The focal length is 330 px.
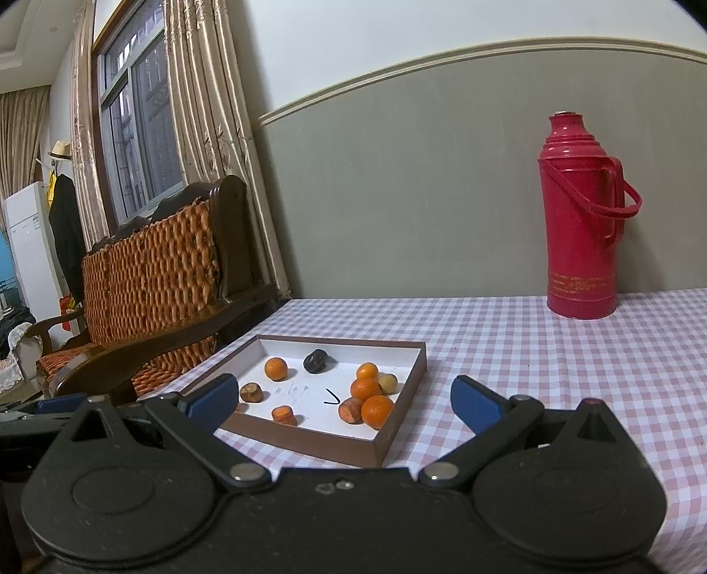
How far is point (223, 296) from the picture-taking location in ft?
2.762

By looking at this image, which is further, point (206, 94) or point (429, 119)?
point (206, 94)

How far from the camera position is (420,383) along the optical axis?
0.443m

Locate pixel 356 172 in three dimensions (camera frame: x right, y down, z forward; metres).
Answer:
(0.027, -0.307, 0.764)

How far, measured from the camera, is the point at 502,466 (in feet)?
0.180

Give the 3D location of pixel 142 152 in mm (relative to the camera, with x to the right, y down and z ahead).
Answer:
(-1055, -760, 1346)

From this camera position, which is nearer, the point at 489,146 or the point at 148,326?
the point at 489,146

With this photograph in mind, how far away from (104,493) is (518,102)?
2.506 ft

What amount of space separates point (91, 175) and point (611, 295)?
2443 mm

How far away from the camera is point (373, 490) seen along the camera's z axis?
52 mm

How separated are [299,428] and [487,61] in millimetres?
753

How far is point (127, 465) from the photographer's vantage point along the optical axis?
49 millimetres

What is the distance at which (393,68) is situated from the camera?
2.028 ft

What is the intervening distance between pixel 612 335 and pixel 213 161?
1.065 meters

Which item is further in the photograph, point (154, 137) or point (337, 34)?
point (154, 137)

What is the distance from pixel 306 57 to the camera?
72.2 cm

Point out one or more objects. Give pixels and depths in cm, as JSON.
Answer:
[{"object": "red thermos", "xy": [583, 217], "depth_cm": 42.4}, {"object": "shallow brown box", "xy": [309, 440], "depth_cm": 33.3}, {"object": "dark fruit", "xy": [315, 360], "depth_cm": 51.8}]

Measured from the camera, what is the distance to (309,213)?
873 mm
